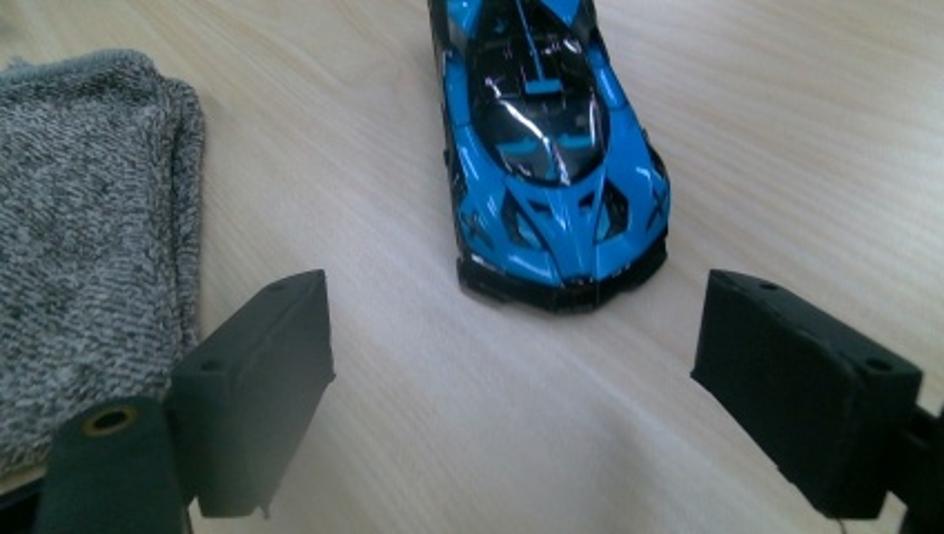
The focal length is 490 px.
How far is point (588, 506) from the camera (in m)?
0.12
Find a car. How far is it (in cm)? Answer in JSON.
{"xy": [555, 167], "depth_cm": 15.4}
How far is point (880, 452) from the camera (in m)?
0.06
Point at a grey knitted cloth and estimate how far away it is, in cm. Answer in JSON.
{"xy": [99, 119], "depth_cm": 17.2}
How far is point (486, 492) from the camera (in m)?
0.12
